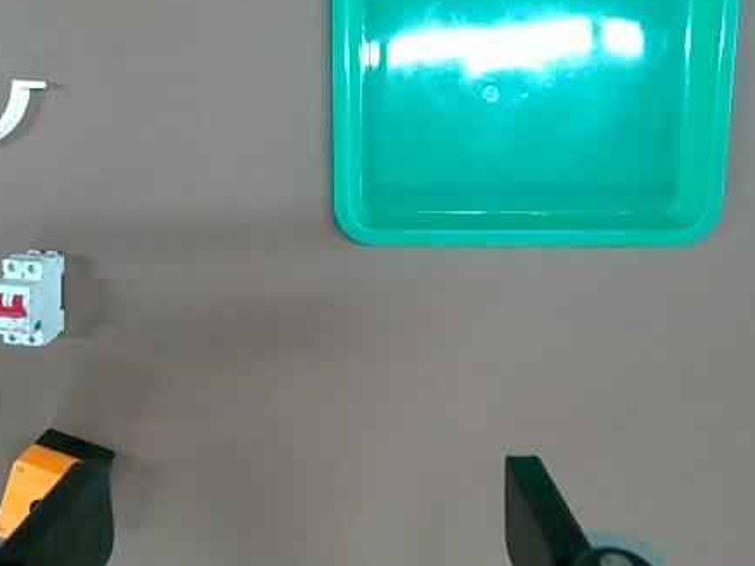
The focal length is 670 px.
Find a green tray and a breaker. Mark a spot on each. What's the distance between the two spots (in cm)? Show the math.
Green tray: pixel (534, 75), depth ≈ 57.9 cm
Breaker: pixel (26, 296), depth ≈ 56.2 cm
Gap in the image plane ≈ 47.2 cm
Depth gap = 57.9 - 56.2 = 1.7 cm
Distance = sqrt(gap in the image plane^2 + depth gap^2) = sqrt(47.2^2 + 1.7^2) = 47.2 cm
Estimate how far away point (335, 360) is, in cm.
62.8
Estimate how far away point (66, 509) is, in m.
0.126
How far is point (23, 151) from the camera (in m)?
0.608
